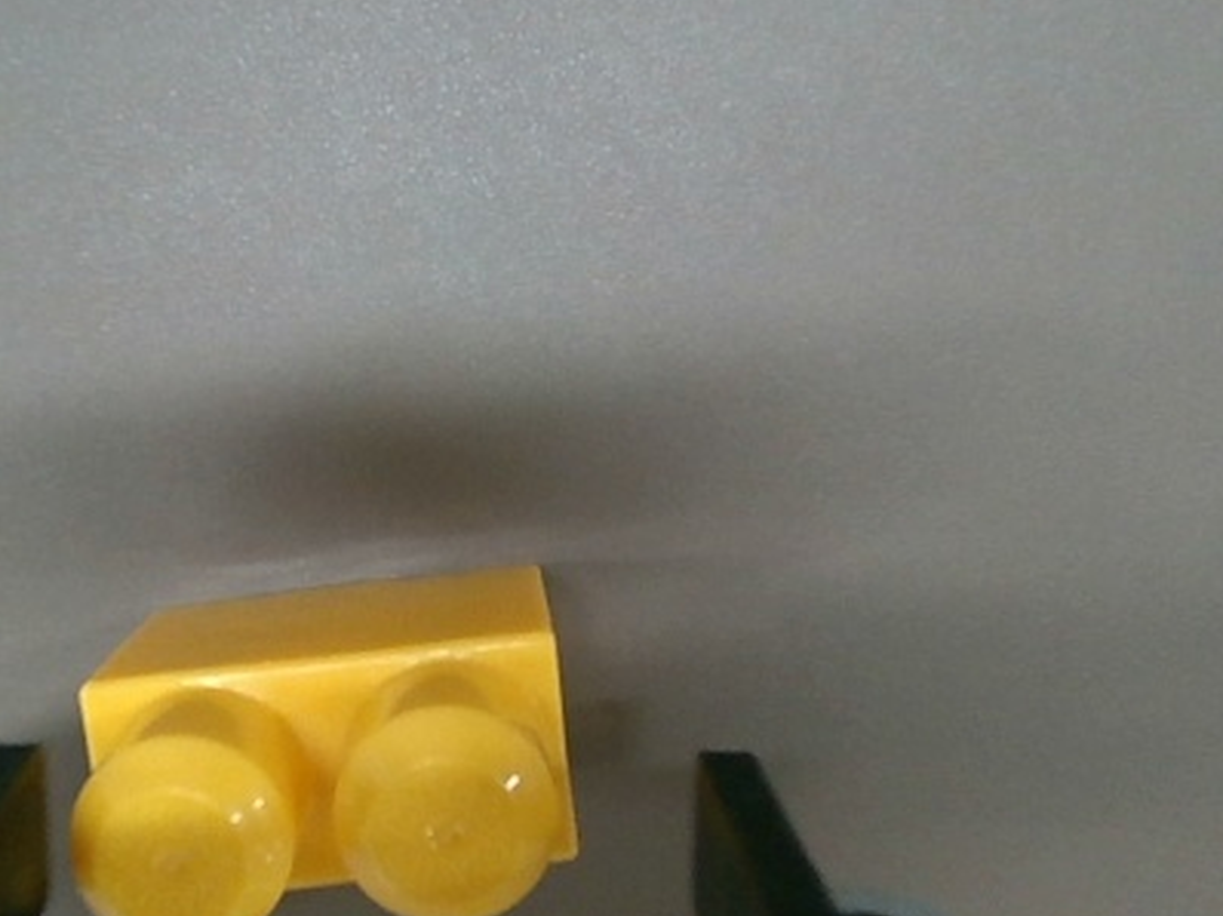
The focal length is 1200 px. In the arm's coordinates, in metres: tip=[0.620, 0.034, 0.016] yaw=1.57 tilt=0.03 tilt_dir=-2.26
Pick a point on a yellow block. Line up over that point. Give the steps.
Yellow block: pixel (361, 733)
Where the gripper would land: (374, 783)
Error right in the picture: about 0.000 m
Error up in the picture: about 0.013 m
Picture right, in the arm's axes = (cos(yaw), sin(yaw)) = (cos(1.57), sin(1.57)) = (0.001, 1.000)
Picture up, in the arm's axes = (-sin(yaw), cos(yaw)) = (-1.000, 0.001)
Move = error right * picture right + error up * picture up = 0.000 * (0.001, 1.000) + 0.013 * (-1.000, 0.001) = (-0.013, 0.000) m
Target = tip + move = (0.620, 0.034) + (-0.013, 0.000) = (0.607, 0.034) m
Length of the move = sqrt((-0.013)^2 + 0.000^2) = 0.013 m
Lined up to begin with (within 0.02 m)? 0.013 < 0.02, so yes
